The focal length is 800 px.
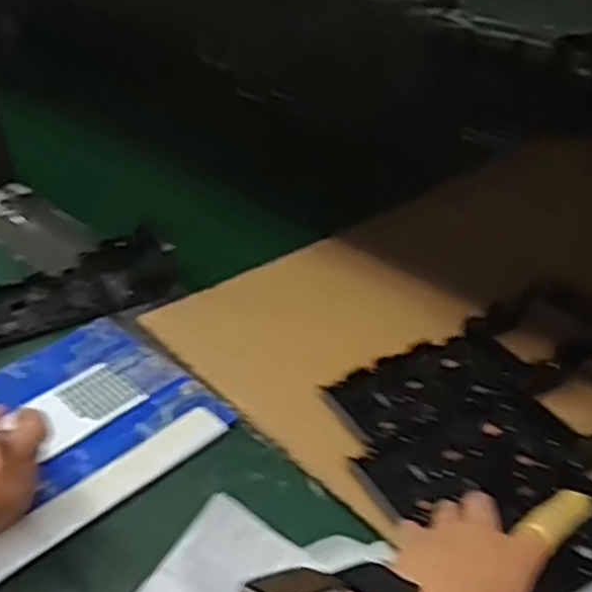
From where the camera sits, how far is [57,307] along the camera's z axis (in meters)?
0.741

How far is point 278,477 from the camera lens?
555mm

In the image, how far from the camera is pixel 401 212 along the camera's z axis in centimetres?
88.0

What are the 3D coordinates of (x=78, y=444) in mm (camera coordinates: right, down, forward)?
(-160, 110, 583)

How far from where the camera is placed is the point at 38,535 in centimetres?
52.4

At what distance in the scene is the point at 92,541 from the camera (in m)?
0.526

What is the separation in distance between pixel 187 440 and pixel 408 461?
0.543 ft

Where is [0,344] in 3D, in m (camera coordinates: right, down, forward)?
(-0.261, 0.044, 0.712)

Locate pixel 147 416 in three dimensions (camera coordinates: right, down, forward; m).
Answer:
(-0.113, 0.092, 0.605)

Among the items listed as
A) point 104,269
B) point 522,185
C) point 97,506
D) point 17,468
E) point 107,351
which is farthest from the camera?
point 522,185

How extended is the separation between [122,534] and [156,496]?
0.035 m

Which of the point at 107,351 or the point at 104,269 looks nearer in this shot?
the point at 107,351

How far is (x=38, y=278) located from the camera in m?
0.774

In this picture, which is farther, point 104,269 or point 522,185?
point 522,185

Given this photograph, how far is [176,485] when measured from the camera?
1.821 ft

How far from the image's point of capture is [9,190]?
960 millimetres

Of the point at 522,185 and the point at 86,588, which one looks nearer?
the point at 86,588

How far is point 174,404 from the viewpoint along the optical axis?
615mm

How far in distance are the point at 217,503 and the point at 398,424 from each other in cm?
16.6

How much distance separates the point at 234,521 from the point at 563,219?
0.581 m

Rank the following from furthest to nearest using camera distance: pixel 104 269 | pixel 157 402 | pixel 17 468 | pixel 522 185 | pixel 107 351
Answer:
1. pixel 522 185
2. pixel 104 269
3. pixel 107 351
4. pixel 157 402
5. pixel 17 468

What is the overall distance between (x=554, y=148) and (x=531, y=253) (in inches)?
4.79

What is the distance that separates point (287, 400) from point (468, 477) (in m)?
0.152
